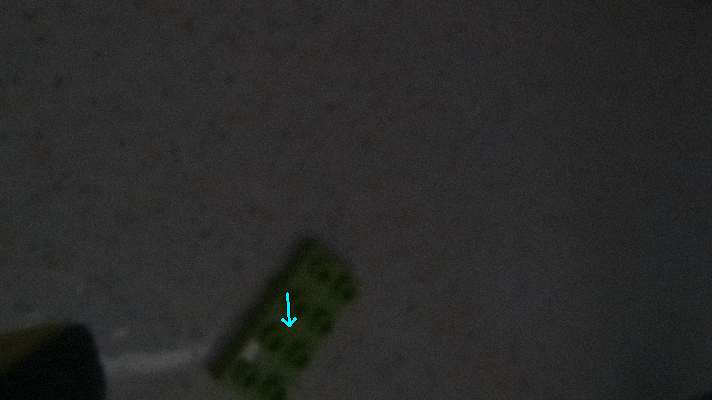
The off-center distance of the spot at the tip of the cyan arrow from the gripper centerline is 57 mm to the left.
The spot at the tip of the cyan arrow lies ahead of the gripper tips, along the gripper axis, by 143 mm.
